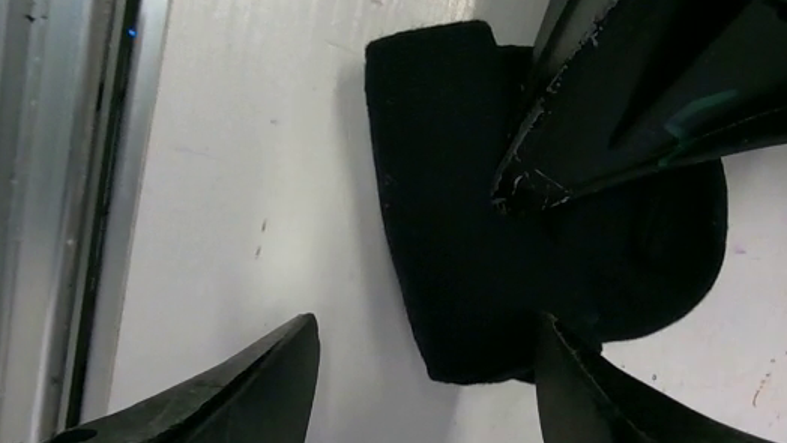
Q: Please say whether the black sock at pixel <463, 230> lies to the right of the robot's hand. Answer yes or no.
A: Yes
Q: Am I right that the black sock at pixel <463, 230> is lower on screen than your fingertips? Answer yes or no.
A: No
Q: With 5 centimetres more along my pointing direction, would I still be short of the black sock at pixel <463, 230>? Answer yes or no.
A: No
